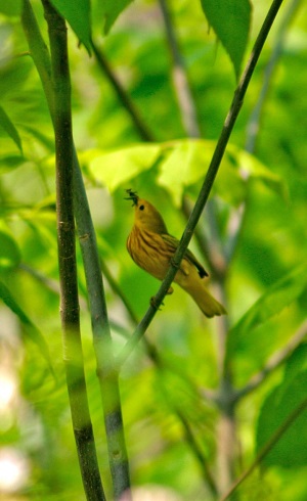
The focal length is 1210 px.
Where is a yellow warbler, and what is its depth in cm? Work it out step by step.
Position in the image: (161, 255)
Opposite edges: (126, 198), (216, 314)
Size in the image = √((216 - 126)² + (314 - 198)²) = 147 px
True size ≈ 11.7 cm
Distance = focal length × true size / size in the image = 1210 × 11.7 / 147 = 96.3 cm
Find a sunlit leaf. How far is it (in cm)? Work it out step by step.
Position in the image: (123, 164)
Opposite edges: (93, 175), (160, 150)
Size in the image = √((160 - 93)² + (175 - 150)²) = 72 px
True size ≈ 6.5 cm
Distance = focal length × true size / size in the image = 1210 × 6.5 / 72 = 109.2 cm
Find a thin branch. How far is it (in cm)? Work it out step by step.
Position in the image: (101, 344)
Opposite edges: (74, 153), (126, 497)
Size in the image = √((126 - 74)² + (497 - 153)²) = 348 px
True size ≈ 24.1 cm
Distance = focal length × true size / size in the image = 1210 × 24.1 / 348 = 83.8 cm
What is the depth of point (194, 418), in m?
1.39
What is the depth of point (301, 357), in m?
1.00
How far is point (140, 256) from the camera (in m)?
0.94
